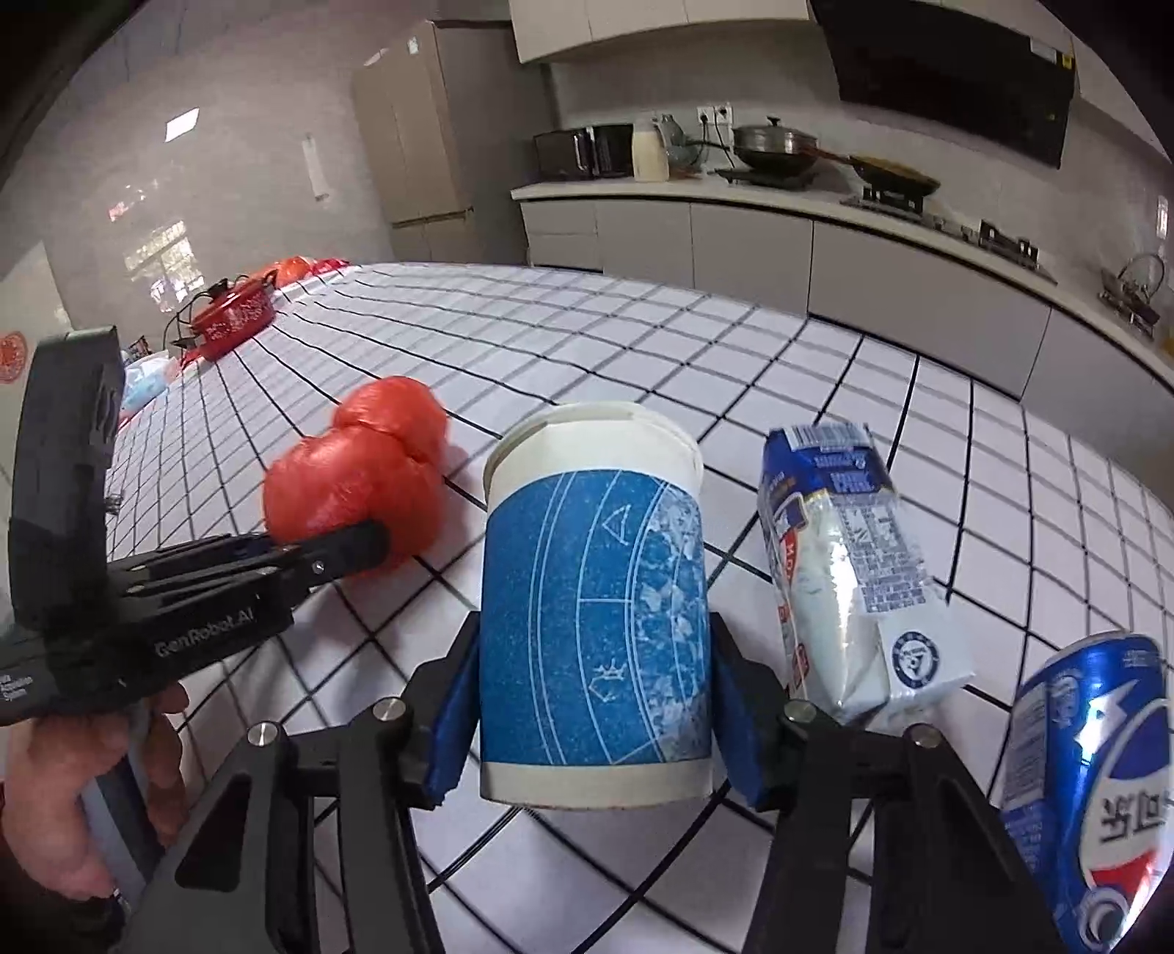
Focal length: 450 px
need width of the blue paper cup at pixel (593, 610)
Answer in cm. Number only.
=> 5.1
